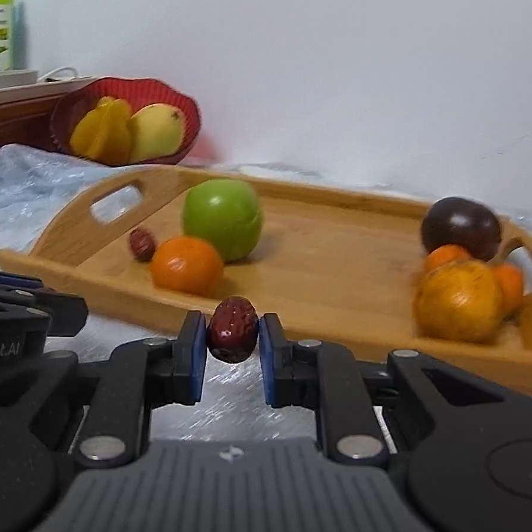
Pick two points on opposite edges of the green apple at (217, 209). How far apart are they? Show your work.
Real span ≈ 6.0 cm
Edge pixels: (189, 190), (259, 238)
Span in the image = sqrt((259 - 189)^2 + (238 - 190)^2) = 85 px
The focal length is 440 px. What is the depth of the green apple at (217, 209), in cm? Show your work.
Depth = focal length * real span / span in the image = 440 * 6.0 / 85 = 31.1 cm
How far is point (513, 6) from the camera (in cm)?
52.1
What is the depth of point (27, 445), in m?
0.053
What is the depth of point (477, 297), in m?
0.195
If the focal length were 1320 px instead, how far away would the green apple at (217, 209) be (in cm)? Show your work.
Depth = focal length * real span / span in the image = 1320 * 6.0 / 85 = 93.2 cm
